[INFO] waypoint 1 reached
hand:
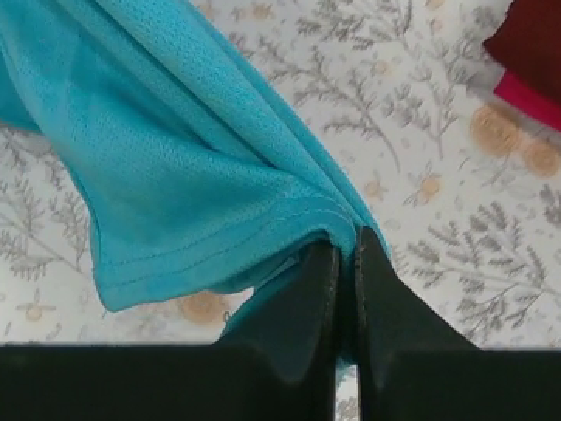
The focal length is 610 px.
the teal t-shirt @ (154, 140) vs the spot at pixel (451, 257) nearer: The teal t-shirt @ (154, 140).
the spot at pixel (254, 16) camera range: 43.9cm.
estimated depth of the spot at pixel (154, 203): 17.6cm.
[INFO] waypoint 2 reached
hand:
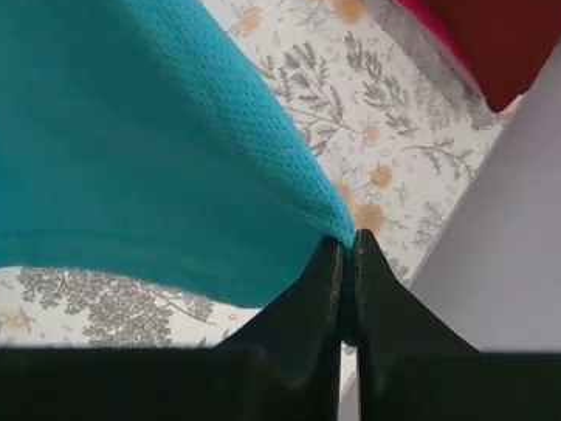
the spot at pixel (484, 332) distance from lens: 49.4cm.
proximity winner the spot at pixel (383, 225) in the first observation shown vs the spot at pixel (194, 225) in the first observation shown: The spot at pixel (194, 225) in the first observation shown.
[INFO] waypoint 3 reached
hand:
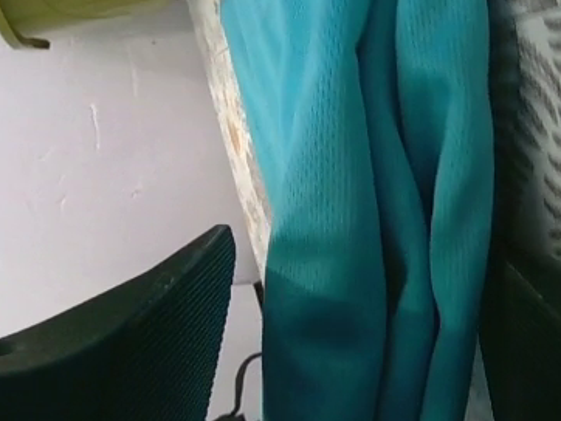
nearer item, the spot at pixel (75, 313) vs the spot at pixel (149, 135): The spot at pixel (75, 313).
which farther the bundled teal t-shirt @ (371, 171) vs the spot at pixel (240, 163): The spot at pixel (240, 163).
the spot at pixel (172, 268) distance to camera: 12.0cm.
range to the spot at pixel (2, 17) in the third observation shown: 49.9cm.
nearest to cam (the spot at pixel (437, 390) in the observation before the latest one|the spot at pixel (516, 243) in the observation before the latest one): The spot at pixel (437, 390) in the observation before the latest one.
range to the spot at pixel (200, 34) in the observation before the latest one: 12.6cm.
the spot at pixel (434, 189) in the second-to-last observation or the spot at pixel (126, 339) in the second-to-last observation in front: The spot at pixel (126, 339) in the second-to-last observation.
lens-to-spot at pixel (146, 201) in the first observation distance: 17.7cm.
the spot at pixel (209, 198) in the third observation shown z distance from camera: 82.3cm.
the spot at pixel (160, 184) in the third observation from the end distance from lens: 17.0cm.
